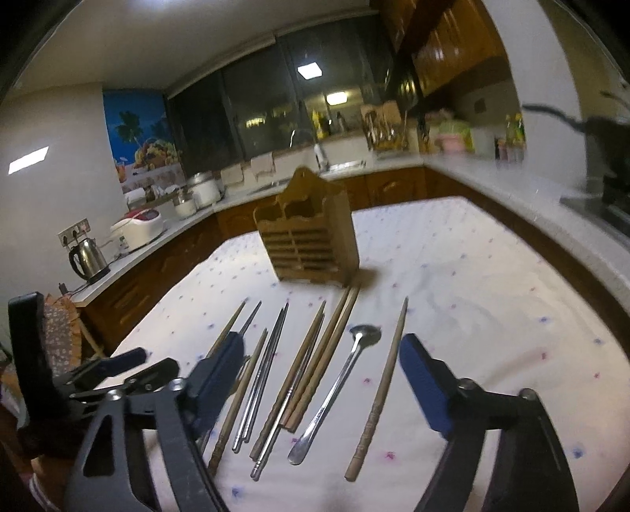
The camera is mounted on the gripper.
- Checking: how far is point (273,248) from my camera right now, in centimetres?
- Around 40.0cm.
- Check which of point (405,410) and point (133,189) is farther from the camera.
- Point (133,189).
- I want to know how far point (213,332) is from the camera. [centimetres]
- Around 34.4cm.
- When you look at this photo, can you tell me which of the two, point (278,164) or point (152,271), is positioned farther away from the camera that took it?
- Point (278,164).
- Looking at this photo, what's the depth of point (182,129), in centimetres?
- Around 193.6cm.
